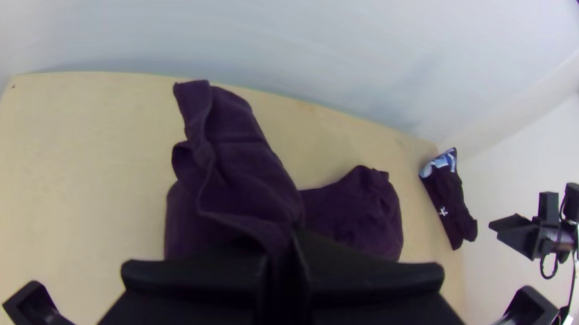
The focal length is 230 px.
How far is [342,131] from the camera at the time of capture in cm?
45.3

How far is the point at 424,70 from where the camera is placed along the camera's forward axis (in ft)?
1.425

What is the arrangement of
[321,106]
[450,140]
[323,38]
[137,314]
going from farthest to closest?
[450,140] → [321,106] → [323,38] → [137,314]

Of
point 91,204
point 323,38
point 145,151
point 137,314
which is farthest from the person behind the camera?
point 323,38

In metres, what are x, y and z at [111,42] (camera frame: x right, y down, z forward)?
(-0.260, -0.183, 0.223)

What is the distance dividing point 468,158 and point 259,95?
195.3cm

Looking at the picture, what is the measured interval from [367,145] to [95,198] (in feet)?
1.630

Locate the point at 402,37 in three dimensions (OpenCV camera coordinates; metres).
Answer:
(0.213, -0.235, 0.339)

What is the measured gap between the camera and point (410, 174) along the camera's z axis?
0.542 metres

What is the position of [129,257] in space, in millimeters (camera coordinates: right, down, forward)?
(-176, 104, 189)

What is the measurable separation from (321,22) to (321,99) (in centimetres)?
20.6

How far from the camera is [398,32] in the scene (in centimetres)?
33.0

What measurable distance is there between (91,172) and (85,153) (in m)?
0.027

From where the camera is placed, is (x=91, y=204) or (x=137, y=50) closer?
(x=91, y=204)

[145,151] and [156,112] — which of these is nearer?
[145,151]

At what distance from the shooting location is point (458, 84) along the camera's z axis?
0.495 meters

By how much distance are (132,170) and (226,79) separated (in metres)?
0.231

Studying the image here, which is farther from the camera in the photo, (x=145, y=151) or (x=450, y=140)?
(x=450, y=140)

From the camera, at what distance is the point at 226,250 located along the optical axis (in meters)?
0.068

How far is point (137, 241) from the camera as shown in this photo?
0.202 m

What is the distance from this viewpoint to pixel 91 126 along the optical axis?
0.214 metres

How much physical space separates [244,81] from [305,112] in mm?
128

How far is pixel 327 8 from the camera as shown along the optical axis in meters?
0.278
